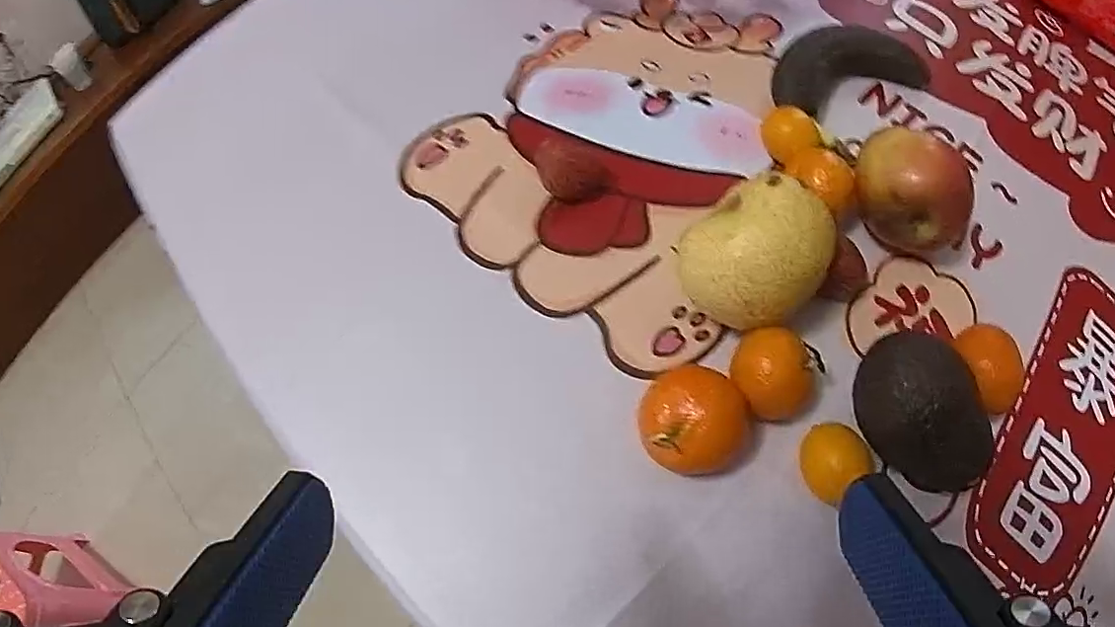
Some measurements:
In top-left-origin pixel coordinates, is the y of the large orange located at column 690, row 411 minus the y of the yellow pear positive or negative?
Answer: positive
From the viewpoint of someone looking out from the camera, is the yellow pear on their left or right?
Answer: right
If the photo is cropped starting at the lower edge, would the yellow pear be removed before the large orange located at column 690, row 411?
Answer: no
